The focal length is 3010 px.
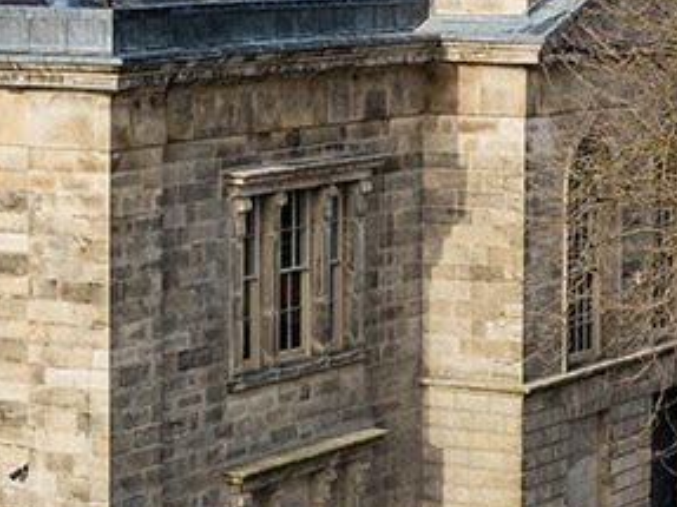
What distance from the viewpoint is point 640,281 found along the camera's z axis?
36.4m

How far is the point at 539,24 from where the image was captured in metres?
35.6

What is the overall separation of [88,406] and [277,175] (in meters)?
3.94

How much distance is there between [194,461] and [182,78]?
4029 mm

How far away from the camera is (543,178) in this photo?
36.0m

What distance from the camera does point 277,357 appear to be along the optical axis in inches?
1304

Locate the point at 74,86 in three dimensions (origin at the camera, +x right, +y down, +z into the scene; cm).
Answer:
(-256, -162, 2914)

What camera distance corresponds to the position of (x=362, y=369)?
114 feet

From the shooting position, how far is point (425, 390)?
36.2m

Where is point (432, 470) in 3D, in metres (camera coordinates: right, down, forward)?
(1.13, 2.61, 36.32)

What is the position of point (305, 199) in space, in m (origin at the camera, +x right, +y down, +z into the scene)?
(-0.37, -0.60, 33.47)

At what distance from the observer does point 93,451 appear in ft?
97.4

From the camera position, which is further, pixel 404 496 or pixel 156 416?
pixel 404 496

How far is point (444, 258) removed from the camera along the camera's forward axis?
36122mm

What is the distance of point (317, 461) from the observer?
33.6 m

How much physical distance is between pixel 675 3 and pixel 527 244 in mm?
3677

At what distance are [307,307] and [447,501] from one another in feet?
12.7

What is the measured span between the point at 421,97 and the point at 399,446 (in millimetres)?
4146

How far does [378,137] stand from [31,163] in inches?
250
